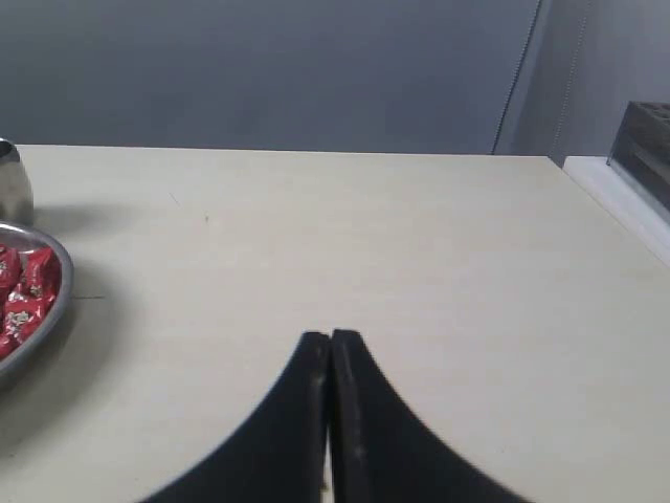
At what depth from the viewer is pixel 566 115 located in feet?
3.018

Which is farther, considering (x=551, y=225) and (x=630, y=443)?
(x=551, y=225)

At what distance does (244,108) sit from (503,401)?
0.699 meters

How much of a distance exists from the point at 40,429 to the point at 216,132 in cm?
68.1

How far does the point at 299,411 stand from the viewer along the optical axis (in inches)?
3.20

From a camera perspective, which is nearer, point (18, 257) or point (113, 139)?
point (18, 257)

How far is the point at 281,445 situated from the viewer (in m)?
0.071

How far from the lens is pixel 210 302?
0.417m

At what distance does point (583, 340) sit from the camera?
407 millimetres

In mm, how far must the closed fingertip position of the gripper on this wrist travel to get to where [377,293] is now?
322

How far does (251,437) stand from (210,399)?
0.927 ft

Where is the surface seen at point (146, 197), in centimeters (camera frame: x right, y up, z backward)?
(-20.0, 3.3, -55.3)

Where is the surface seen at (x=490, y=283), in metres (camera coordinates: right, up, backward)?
(0.140, -0.049, -0.461)

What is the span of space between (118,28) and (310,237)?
1.784 feet

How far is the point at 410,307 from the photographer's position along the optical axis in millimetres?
426

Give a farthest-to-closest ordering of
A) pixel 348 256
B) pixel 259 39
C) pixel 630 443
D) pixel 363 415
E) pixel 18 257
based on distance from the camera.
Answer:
pixel 259 39 > pixel 348 256 > pixel 18 257 > pixel 630 443 > pixel 363 415

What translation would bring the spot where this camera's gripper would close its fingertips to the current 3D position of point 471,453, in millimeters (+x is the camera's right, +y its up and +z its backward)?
(84, -104, -195)

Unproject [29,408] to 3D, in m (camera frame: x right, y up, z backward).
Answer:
(-0.188, -0.111, -0.322)

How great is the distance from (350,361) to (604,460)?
29.5cm

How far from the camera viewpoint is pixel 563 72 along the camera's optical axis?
0.917 m

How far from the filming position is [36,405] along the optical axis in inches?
12.79

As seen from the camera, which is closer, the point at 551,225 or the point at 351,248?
the point at 351,248

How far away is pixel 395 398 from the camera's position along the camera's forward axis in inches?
3.42

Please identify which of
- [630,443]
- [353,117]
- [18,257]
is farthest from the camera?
[353,117]

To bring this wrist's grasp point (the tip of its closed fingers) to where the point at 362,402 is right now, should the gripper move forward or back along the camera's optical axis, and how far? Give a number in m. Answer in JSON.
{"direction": "back", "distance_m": 0.036}

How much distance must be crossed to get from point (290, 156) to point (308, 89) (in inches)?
11.08

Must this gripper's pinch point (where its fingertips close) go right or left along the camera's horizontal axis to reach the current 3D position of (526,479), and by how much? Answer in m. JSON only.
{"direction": "right", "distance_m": 0.113}
